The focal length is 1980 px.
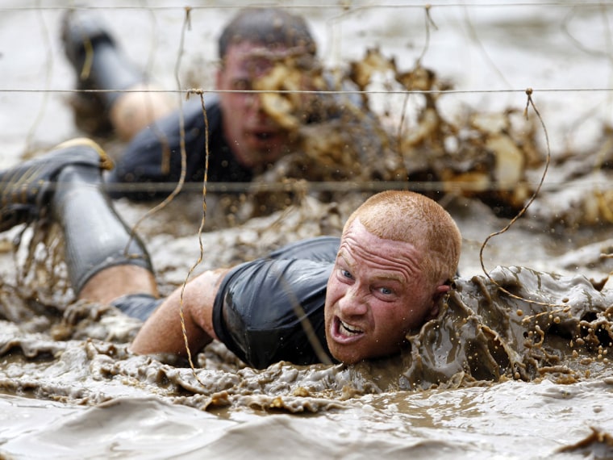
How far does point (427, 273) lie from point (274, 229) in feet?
15.0

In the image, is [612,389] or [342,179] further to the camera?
[342,179]

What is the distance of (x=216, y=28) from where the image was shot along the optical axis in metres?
20.4

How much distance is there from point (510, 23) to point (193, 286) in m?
15.7

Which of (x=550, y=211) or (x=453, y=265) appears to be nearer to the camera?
(x=453, y=265)

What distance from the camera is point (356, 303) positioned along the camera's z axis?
21.1 feet

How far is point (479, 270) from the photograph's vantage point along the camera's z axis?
10352 millimetres

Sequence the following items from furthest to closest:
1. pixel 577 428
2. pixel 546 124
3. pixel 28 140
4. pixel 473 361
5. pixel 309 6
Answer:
1. pixel 546 124
2. pixel 28 140
3. pixel 309 6
4. pixel 473 361
5. pixel 577 428

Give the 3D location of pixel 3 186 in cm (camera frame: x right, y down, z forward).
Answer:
(-154, -22, 1008)

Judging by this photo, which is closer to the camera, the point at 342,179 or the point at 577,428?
the point at 577,428

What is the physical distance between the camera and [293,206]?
10.9 metres

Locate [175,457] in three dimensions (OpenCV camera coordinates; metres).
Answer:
(-0.34, 0.59, 5.11)

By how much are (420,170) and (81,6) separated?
17.9ft

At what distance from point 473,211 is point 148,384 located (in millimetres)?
5679

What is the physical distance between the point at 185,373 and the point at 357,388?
30.0 inches

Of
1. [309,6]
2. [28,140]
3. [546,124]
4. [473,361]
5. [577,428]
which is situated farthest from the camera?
[546,124]

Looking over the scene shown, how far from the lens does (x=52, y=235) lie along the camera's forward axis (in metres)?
10.2

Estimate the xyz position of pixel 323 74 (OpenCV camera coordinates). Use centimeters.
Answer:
(10, -96, 1230)

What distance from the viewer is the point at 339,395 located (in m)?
6.39

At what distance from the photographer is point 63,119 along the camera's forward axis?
57.7 feet

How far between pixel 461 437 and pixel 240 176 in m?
7.44

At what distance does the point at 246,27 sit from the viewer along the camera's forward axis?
490 inches

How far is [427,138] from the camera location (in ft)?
40.8
